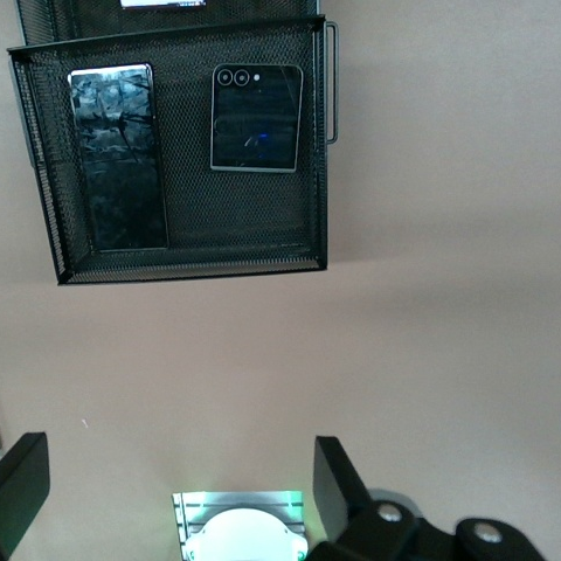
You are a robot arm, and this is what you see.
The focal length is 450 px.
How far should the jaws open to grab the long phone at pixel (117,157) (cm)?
6.8 cm
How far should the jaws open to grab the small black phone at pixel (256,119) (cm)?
7.3 cm
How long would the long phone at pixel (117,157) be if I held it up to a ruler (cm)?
15.9 cm
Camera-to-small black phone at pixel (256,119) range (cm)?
36.8 cm
